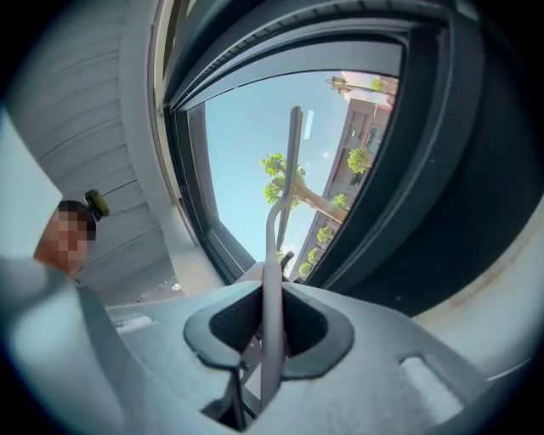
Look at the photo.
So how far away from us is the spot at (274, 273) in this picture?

101 mm

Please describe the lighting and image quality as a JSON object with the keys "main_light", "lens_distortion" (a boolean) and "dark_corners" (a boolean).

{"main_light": "daylight", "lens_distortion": true, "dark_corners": true}

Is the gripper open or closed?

The gripper appears to be closed around a thin object.

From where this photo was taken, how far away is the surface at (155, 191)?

1031 mm

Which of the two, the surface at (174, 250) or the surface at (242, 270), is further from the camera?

the surface at (174, 250)

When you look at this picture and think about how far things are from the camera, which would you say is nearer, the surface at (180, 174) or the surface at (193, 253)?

the surface at (180, 174)

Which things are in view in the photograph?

In view are a gripper, a thin grey rod, a dark-framed window, trees and a building outside, a pale panelled surface, and a person with a blurred face.

